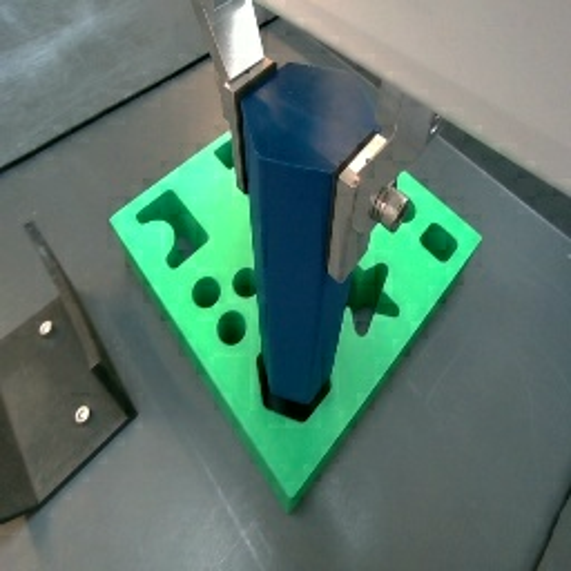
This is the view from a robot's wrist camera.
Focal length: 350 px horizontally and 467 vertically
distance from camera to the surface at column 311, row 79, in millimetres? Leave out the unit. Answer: 139
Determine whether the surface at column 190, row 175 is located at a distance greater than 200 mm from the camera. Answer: Yes.
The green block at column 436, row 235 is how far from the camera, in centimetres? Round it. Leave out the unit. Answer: 31
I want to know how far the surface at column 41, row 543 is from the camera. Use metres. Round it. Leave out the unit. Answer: 0.24
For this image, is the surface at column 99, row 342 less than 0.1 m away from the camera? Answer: No.
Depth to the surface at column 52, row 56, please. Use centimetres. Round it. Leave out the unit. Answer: 41
